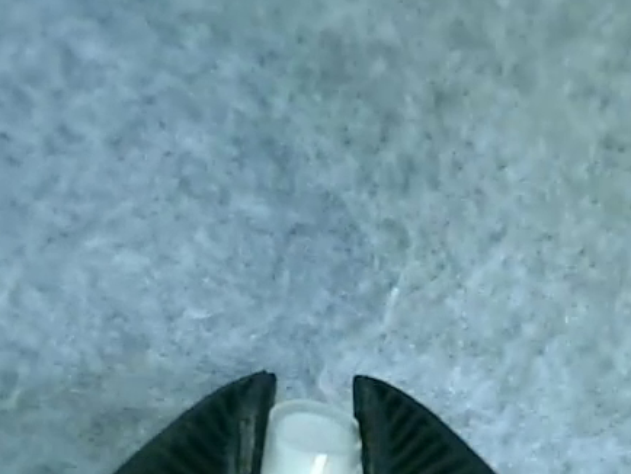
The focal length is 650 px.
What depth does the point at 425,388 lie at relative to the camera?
0.472 ft

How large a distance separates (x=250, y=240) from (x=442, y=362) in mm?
50

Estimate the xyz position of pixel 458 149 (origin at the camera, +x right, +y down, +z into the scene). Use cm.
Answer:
(3.0, -1.9, 13.9)

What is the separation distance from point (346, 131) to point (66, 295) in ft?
0.217

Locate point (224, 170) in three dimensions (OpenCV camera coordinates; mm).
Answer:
(-18, -13, 135)

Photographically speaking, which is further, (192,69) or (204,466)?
(192,69)

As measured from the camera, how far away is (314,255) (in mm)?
139

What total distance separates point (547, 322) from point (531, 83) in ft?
0.171

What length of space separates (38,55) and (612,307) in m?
0.131

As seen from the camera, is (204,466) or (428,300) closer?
(204,466)

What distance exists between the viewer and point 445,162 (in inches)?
5.46

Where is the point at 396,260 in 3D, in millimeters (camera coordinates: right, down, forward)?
(17, 5, 140)

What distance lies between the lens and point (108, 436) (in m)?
0.139

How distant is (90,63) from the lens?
0.431 feet

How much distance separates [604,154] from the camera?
0.141m

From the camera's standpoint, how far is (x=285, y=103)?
135 millimetres

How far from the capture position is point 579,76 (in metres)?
0.139

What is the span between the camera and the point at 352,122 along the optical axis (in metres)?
0.136

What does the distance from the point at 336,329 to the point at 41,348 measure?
6.0cm

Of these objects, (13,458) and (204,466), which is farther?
(13,458)
